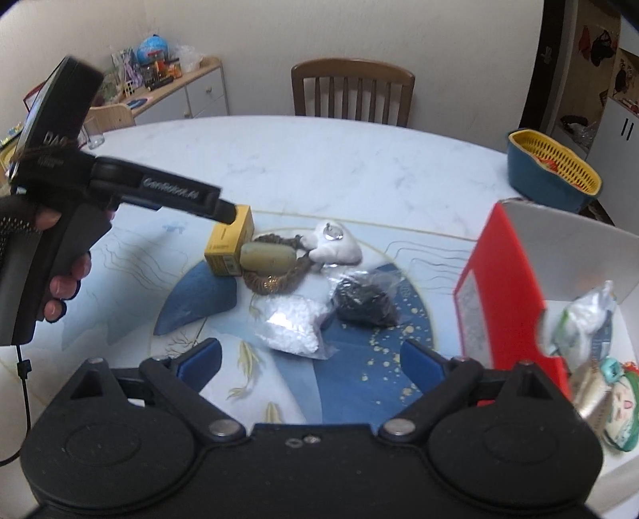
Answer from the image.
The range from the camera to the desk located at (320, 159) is 42.2 centimetres.
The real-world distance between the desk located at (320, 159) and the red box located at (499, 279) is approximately 32.4 centimetres.
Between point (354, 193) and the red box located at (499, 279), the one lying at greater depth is point (354, 193).
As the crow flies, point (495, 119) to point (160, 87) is 131.8 centimetres.
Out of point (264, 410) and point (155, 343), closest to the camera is point (264, 410).
